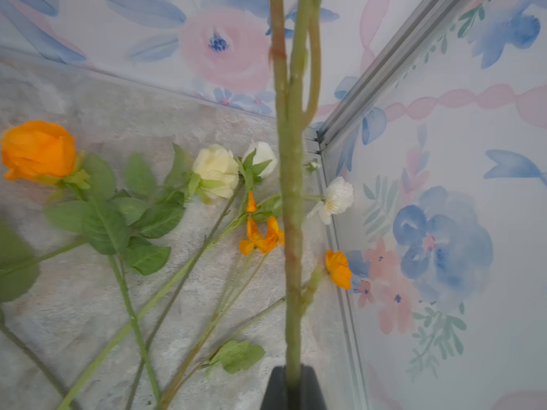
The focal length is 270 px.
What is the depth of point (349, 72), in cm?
45.9
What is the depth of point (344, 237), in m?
0.503
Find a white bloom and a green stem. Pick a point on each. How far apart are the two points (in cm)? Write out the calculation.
White bloom: at (214, 164), depth ~ 38.1 cm
Green stem: at (71, 245), depth ~ 30.1 cm
Difference in the image plane ~ 16.7 cm
Depth difference = 38.1 - 30.1 = 8.0 cm
Total distance = sqrt(difference in the image plane**2 + depth difference**2) = sqrt(16.7**2 + 8.0**2) = 18.5 cm
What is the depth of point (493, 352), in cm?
29.5
